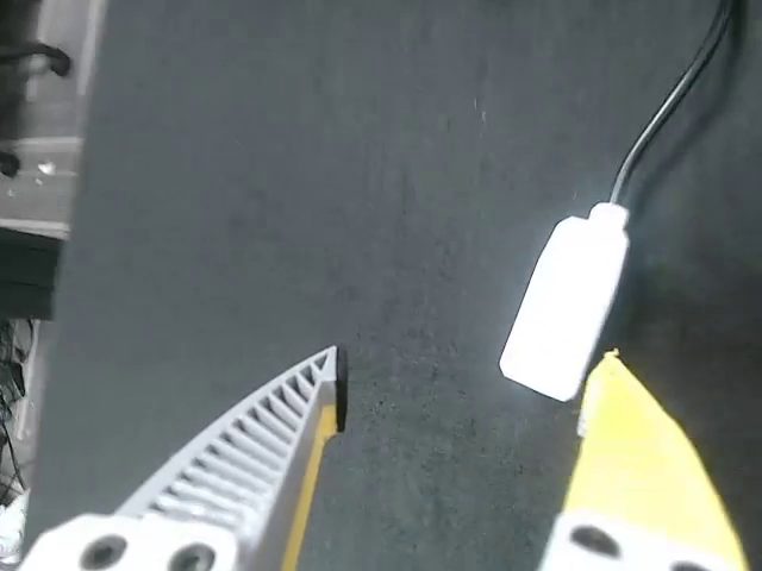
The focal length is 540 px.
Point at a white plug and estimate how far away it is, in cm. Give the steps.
Location: (564, 308)
Opposite edges: (534, 389), (604, 203)
Apparent span = √((604 − 534)² + (389 − 203)²) = 199 px
Real span ≈ 5.9 cm
Depth = focal length × real span / apparent span = 540 × 5.9 / 199 = 16.0 cm
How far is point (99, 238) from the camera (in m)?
0.262
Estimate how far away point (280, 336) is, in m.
0.215
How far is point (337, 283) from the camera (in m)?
0.205
